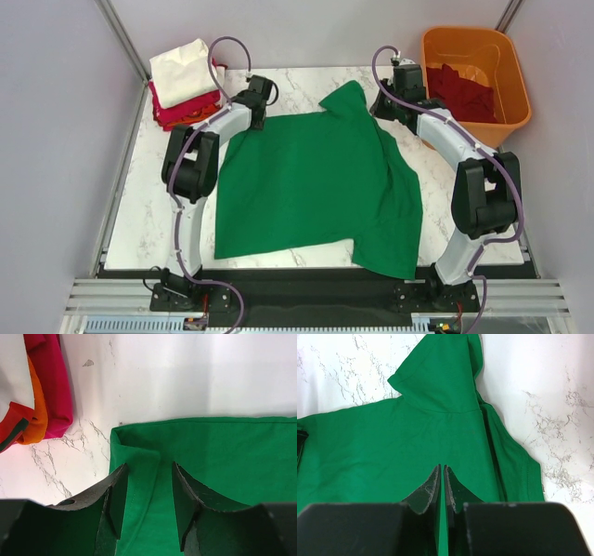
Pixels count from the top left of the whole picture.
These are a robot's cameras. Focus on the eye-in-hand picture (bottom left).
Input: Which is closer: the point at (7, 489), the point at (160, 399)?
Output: The point at (160, 399).
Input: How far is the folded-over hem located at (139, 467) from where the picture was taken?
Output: 16.1 cm.
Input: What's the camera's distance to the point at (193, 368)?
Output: 13.9 cm.
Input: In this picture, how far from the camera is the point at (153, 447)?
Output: 16.0 cm.
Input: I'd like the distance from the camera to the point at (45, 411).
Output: 14.5 cm.
